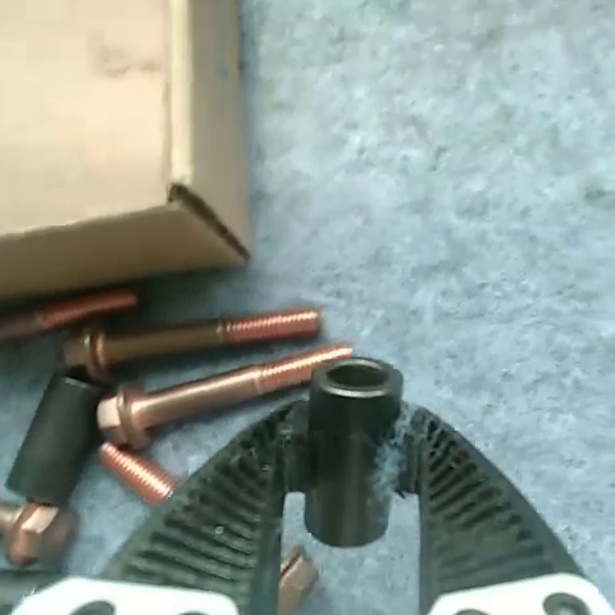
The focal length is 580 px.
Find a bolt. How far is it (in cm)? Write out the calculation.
Pixel: (35, 531)
Edge pixels: (11, 560), (20, 505)
Span in the image = sqrt((20 - 11)^2 + (560 - 505)^2) = 56 px
Real span ≈ 1.5 cm
Depth = focal length * real span / span in the image = 580 * 1.5 / 56 = 15.5 cm
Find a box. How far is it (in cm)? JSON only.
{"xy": [106, 167], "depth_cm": 19.1}
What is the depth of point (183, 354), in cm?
18.1
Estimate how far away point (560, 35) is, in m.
0.190
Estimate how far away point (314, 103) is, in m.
0.193
